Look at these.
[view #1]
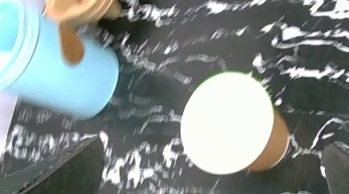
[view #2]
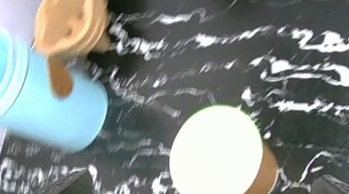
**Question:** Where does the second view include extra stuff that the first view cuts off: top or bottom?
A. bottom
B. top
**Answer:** B.

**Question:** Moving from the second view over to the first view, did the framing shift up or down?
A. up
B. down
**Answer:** B.

